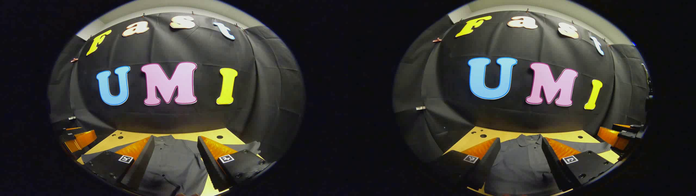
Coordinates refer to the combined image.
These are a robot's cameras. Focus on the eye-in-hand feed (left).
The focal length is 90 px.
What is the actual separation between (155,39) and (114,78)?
429 mm

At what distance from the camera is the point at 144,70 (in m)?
0.536

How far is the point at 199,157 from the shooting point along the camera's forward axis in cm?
40.8

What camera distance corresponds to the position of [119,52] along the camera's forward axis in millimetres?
459

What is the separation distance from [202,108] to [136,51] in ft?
2.310

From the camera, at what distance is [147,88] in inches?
22.67

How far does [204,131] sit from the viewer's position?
0.749 m

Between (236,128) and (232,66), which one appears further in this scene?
(236,128)

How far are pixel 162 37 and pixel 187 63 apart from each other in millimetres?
299

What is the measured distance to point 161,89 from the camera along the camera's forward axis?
22.98 inches

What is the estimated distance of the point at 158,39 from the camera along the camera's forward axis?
471 mm

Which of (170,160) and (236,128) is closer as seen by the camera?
(170,160)

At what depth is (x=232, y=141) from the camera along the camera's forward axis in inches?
20.43

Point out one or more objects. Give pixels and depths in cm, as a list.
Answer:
- shirt [171, 165]: 35.1 cm
- collar [166, 140]: 64.5 cm
- tabletop [130, 136]: 64.0 cm

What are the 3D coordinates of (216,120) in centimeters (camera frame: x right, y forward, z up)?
(37.4, 70.2, -20.9)

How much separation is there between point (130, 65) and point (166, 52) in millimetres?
273

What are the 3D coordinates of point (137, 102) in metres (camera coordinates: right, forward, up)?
(-0.277, 0.611, -0.014)

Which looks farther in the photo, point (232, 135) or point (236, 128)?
point (236, 128)
